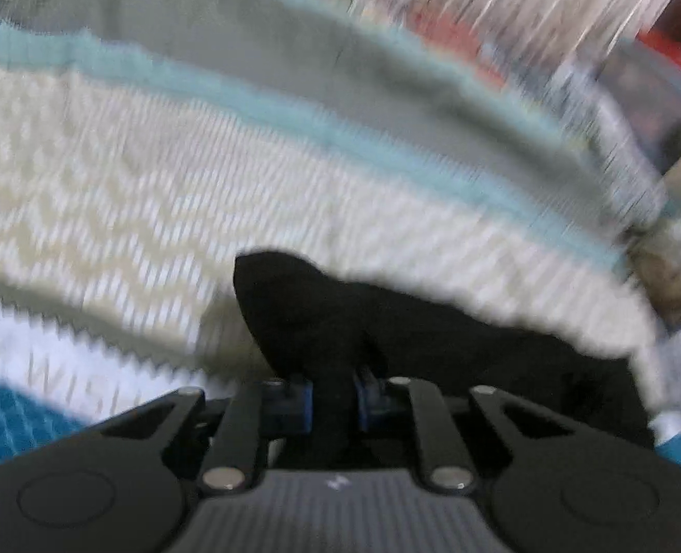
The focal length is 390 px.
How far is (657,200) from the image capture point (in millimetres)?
766

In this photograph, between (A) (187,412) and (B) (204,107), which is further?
(B) (204,107)

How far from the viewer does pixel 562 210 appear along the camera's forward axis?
0.650 metres

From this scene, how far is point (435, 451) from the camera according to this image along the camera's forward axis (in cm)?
6.7

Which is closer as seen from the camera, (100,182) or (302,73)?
(100,182)

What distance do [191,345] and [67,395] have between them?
0.078 metres

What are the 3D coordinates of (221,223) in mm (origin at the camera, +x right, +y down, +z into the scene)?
(-87, -38, 270)

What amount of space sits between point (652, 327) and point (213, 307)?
72.3cm

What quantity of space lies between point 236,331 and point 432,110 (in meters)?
0.547

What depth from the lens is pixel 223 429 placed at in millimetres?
74

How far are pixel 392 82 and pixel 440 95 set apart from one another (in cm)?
9.1

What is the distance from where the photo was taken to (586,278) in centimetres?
50.8

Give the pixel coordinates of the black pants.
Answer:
[329,325]

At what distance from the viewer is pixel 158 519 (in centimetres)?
4.6

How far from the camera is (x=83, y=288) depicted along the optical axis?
18.3 cm

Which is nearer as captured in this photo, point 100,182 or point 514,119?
point 100,182

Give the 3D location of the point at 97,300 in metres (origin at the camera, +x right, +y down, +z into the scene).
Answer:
(-0.136, 0.014, 0.184)

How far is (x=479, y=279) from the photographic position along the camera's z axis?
14.93 inches
